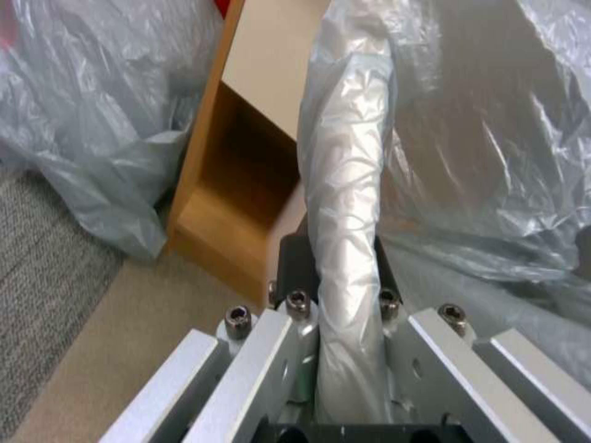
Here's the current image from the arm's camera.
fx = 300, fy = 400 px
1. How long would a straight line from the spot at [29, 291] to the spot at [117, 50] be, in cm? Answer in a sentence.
They're about 26.2 cm apart.
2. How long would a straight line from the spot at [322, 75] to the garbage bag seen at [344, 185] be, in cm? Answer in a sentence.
They're about 3.7 cm apart.
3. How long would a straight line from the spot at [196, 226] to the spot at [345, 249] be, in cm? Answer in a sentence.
They're about 42.2 cm apart.
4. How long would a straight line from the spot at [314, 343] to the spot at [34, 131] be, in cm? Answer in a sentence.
They're about 45.2 cm apart.
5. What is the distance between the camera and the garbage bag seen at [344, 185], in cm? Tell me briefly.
Maybe 10.3 cm.
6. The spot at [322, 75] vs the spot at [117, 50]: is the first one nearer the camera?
Yes
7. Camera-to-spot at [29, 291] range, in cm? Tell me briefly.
39.0 cm or so.
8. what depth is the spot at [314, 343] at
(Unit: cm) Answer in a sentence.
I'd say 9.9 cm.
